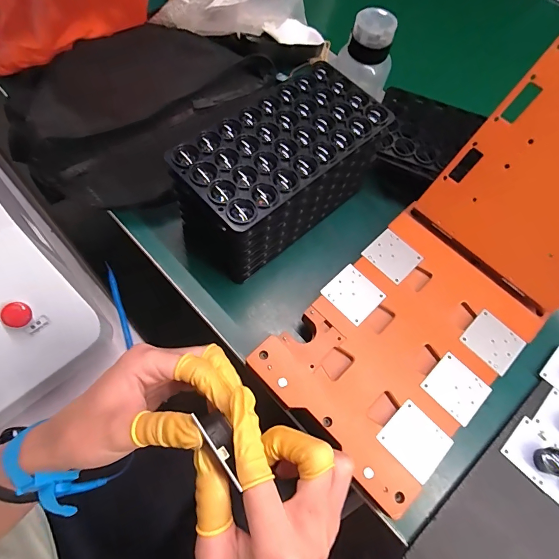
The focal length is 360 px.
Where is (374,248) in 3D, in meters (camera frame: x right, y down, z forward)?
(0.095, -0.031, 0.361)

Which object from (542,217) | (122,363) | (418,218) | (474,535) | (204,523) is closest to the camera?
(204,523)

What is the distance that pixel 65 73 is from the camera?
0.414 meters

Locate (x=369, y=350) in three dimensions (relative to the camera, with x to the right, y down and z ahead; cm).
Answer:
(8.1, 6.4, 32.0)

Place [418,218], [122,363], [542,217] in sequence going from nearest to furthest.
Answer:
[122,363], [542,217], [418,218]

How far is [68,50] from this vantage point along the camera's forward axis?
41.3 cm

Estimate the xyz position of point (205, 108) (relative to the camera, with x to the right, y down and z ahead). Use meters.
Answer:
(-0.087, -0.198, 0.418)

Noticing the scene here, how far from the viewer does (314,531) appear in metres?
0.184

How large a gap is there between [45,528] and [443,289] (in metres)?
0.497

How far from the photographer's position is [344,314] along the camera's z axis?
0.332m

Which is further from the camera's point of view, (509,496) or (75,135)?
(75,135)

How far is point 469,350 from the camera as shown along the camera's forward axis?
32.7 centimetres

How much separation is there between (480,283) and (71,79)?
1.641 feet

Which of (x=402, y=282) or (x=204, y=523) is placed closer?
(x=204, y=523)

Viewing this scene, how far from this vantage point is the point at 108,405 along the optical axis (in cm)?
22.2

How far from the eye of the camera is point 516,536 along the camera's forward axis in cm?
29.3

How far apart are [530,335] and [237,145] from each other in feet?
1.038

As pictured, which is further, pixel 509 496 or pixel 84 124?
pixel 84 124

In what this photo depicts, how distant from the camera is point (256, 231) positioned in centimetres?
29.7

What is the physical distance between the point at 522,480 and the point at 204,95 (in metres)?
0.501

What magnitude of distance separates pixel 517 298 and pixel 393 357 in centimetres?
14.1

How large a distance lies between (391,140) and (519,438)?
31.6 cm

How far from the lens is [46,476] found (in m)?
0.234
